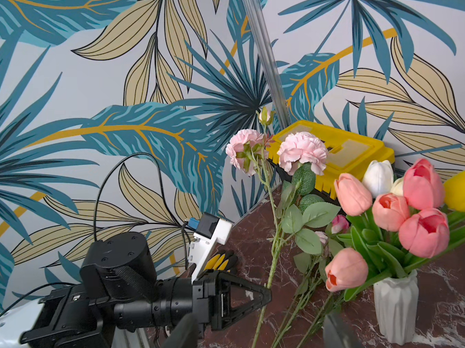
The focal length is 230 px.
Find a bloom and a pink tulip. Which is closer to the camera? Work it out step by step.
Bloom: at (346, 270), depth ≈ 21.9 cm
Pink tulip: at (424, 229), depth ≈ 19.7 cm
Compare the depths: 19.7 < 21.9
Closer to the camera: pink tulip
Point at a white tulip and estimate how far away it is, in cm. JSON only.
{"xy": [378, 177], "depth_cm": 26.6}
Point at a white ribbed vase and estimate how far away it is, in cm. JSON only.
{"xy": [396, 292], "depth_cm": 32.4}
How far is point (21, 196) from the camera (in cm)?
49.8
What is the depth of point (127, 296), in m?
0.28
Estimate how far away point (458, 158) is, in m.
0.53
